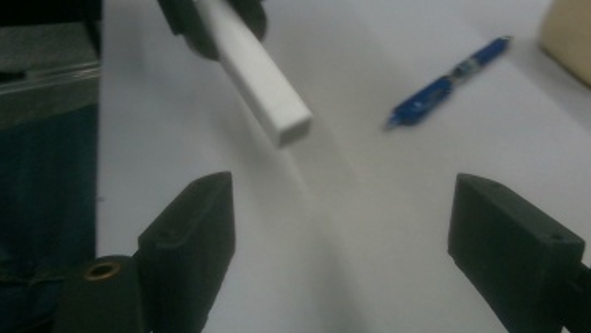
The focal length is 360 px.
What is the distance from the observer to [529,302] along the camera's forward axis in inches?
2.66

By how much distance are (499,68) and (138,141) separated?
25.5 cm

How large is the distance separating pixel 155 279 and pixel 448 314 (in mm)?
132

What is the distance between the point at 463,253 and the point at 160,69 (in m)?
0.235

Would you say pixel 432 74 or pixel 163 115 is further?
pixel 432 74

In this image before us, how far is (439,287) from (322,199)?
0.229 feet

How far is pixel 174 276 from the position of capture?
6.6 cm

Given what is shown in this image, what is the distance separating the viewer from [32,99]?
118.0 centimetres

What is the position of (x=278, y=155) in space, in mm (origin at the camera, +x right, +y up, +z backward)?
(-10, 7, -207)

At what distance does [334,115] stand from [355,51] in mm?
74

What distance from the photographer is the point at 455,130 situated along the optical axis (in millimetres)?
219

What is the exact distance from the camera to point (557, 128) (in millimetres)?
219

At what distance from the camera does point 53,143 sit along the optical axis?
28.3 centimetres

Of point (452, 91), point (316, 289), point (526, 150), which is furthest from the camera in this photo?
point (452, 91)

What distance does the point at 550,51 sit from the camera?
26.0 cm

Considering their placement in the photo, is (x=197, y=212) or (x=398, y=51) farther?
(x=398, y=51)

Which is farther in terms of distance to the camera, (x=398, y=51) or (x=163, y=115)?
(x=398, y=51)

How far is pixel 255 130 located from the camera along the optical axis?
219mm

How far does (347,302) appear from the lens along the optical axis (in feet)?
0.505

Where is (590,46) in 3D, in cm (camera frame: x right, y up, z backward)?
(19.7, 8.0, -22.9)

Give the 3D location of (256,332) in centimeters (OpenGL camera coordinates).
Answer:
(-1.6, -6.8, -14.7)

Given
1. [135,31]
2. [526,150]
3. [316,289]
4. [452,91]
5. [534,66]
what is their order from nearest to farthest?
[316,289] < [526,150] < [452,91] < [534,66] < [135,31]
